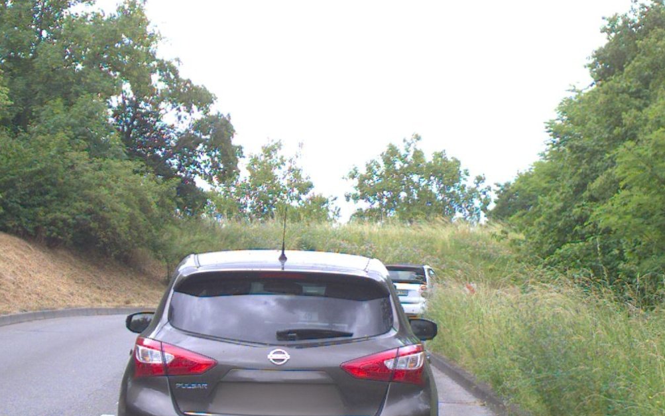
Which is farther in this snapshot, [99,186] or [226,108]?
[226,108]

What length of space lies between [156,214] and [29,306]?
58.2 ft

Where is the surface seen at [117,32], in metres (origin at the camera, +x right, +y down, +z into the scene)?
(-6.23, -5.04, 65.75)

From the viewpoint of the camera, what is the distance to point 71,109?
62.8 m

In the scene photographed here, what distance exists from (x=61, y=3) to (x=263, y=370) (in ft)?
190

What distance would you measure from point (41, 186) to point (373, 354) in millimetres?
48006

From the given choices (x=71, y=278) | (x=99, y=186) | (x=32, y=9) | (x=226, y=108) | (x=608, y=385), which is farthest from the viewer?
(x=226, y=108)

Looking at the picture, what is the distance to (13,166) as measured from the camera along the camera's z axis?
195ft

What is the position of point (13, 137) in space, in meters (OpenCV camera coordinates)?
(-8.36, -1.84, 59.41)

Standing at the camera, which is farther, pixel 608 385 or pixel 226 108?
pixel 226 108

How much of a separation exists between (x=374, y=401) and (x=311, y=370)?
368 mm

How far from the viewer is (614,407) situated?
15.8 metres

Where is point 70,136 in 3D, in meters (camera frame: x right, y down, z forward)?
(-6.97, -1.90, 60.36)

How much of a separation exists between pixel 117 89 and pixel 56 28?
104 inches

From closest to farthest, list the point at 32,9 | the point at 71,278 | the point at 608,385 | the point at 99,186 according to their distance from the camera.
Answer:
1. the point at 608,385
2. the point at 71,278
3. the point at 99,186
4. the point at 32,9

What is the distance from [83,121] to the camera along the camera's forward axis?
6248cm

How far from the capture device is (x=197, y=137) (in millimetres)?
72747

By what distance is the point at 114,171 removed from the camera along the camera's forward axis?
2429 inches

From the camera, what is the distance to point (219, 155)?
71676mm

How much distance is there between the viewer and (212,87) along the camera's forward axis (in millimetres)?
72243

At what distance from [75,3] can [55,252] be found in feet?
37.7

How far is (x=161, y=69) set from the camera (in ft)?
220

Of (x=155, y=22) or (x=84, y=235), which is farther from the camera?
(x=155, y=22)
